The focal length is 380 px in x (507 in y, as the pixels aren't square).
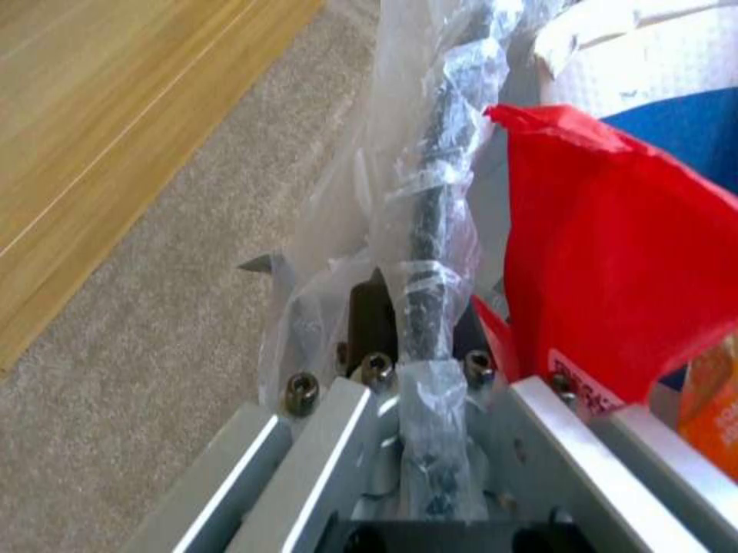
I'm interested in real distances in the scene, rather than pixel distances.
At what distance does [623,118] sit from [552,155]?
0.072m

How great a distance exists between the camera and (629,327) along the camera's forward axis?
3.78 inches

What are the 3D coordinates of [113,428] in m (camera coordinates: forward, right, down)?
(0.334, -0.229, 0.101)

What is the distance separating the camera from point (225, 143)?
0.458 meters

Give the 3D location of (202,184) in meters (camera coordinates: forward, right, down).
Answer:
(0.433, -0.192, -0.082)

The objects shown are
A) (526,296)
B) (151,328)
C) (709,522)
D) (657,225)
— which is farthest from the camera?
(151,328)

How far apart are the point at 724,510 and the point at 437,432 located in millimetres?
52

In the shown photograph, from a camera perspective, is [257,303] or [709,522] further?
[257,303]

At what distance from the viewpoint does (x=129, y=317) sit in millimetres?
368

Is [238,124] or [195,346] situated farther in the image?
[238,124]

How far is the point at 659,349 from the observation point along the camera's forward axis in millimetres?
92

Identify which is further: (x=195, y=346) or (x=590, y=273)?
(x=195, y=346)

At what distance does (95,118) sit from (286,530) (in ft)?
1.261

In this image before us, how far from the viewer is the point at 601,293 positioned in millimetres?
99

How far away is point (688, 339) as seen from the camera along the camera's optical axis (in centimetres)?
8.8

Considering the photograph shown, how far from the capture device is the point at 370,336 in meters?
0.114

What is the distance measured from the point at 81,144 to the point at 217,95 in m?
0.155

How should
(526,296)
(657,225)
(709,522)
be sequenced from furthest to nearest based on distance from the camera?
(526,296)
(657,225)
(709,522)

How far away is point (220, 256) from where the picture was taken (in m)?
0.409

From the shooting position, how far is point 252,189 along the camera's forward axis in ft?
1.462

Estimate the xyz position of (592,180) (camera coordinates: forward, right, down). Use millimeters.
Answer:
(95, 58, -19)

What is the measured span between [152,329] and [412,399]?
355 mm

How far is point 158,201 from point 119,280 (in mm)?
78
